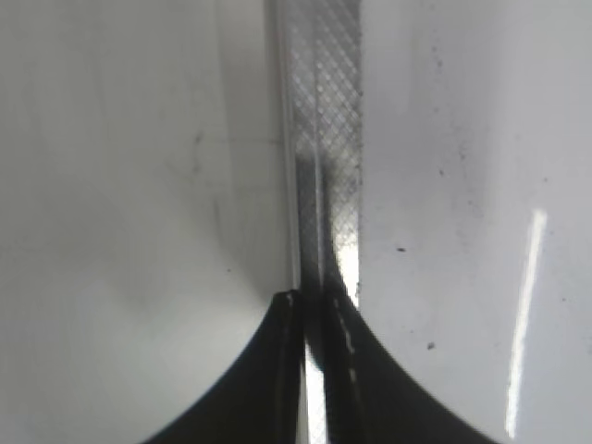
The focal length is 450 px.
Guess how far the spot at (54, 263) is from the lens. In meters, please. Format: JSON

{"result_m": 0.11}

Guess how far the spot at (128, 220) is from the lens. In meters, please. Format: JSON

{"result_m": 0.11}

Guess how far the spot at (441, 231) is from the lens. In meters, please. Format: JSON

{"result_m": 0.12}

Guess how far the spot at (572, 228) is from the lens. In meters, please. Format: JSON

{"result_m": 0.13}

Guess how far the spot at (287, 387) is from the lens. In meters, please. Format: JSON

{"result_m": 0.08}

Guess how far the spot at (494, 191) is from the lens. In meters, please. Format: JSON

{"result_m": 0.12}

